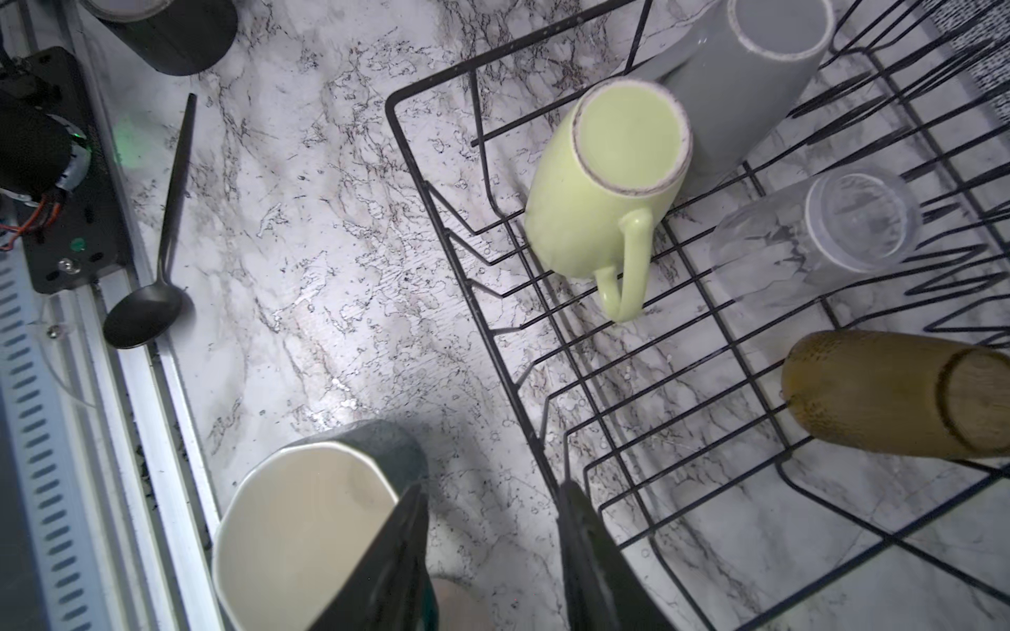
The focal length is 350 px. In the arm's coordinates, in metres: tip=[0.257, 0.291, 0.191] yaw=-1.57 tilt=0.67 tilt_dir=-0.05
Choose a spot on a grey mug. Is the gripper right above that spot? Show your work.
Grey mug: at (738, 69)
Where the gripper would land: (484, 427)
Gap right in the picture ≈ 0.126 m
Gap up in the picture ≈ 0.179 m
Picture right, in the arm's axes = (cos(yaw), sin(yaw)) = (cos(-1.57), sin(-1.57)) = (0.001, -1.000)
Picture up, in the arm's axes = (-sin(yaw), cos(yaw)) = (1.000, 0.001)
Move = gap right × picture right + gap up × picture up = 0.126 × (0.001, -1.000) + 0.179 × (1.000, 0.001) = (0.179, -0.126) m
New position = tip + move = (0.257, 0.291) + (0.179, -0.126) = (0.436, 0.165) m
Distance to move = √(0.179² + (-0.126)²) = 0.219 m
Lined up (within 0.02 m)? 0.219 ≥ 0.02, so no
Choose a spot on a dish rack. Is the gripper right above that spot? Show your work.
Dish rack: at (601, 430)
Where the gripper would land: (484, 427)
Gap right in the picture ≈ 0.089 m
Gap up in the picture ≈ -0.001 m
Picture right, in the arm's axes = (cos(yaw), sin(yaw)) = (cos(-1.57), sin(-1.57)) = (0.001, -1.000)
Picture up, in the arm's axes = (-sin(yaw), cos(yaw)) = (1.000, 0.001)
Move = gap right × picture right + gap up × picture up = 0.089 × (0.001, -1.000) + (-0.001) × (1.000, 0.001) = (-0.001, -0.089) m
New position = tip + move = (0.257, 0.291) + (-0.001, -0.089) = (0.256, 0.202) m
Distance to move = √((-0.001)² + (-0.089)²) = 0.089 m
Lined up (within 0.02 m)? 0.089 ≥ 0.02, so no
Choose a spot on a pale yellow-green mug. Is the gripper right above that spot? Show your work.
Pale yellow-green mug: at (615, 161)
Where the gripper would land: (484, 427)
Gap right in the picture ≈ 0.058 m
Gap up in the picture ≈ 0.127 m
Picture right, in the arm's axes = (cos(yaw), sin(yaw)) = (cos(-1.57), sin(-1.57)) = (0.001, -1.000)
Picture up, in the arm's axes = (-sin(yaw), cos(yaw)) = (1.000, 0.001)
Move = gap right × picture right + gap up × picture up = 0.058 × (0.001, -1.000) + 0.127 × (1.000, 0.001) = (0.127, -0.058) m
New position = tip + move = (0.257, 0.291) + (0.127, -0.058) = (0.384, 0.233) m
Distance to move = √(0.127² + (-0.058)²) = 0.140 m
Lined up (within 0.02 m)? 0.140 ≥ 0.02, so no
